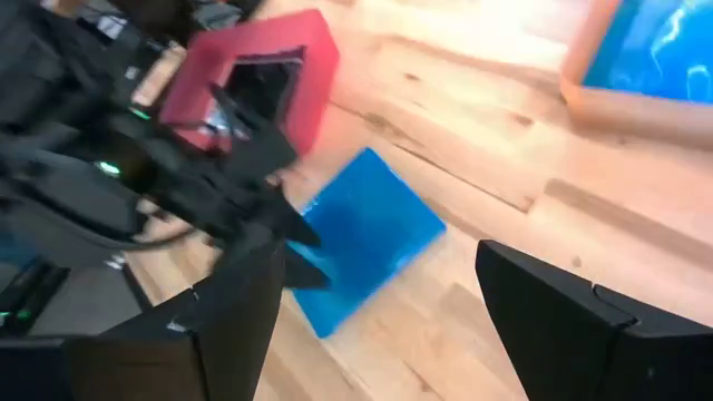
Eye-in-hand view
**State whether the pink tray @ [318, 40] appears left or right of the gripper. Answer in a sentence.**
In the photo, the pink tray @ [318, 40] is found to the left of the gripper.

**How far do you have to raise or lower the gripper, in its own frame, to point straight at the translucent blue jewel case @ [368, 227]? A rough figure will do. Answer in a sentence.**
In the tool frame, the vertical correction needed to align with the translucent blue jewel case @ [368, 227] is 0.11 meters down.

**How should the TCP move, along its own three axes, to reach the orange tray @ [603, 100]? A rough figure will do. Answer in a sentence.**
To land the fingertips on the orange tray @ [603, 100], translate the gripper 0.19 meters right, 0.03 meters up and 0.20 meters forward.

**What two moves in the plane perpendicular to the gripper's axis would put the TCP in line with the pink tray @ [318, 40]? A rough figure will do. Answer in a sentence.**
The in-plane displacement from the gripper axis to the pink tray @ [318, 40] amounts to 0.06 meters left and 0.08 meters up.

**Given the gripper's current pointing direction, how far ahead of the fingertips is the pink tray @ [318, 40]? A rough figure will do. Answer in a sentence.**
In the gripper's forward direction, the gap from the tips to the pink tray @ [318, 40] measures 0.41 meters.

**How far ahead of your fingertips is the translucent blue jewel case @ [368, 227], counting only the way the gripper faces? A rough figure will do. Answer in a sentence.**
Ignoring sideways offset, the translucent blue jewel case @ [368, 227] is ahead of the fingertips along the gripper's axis by 0.26 meters.

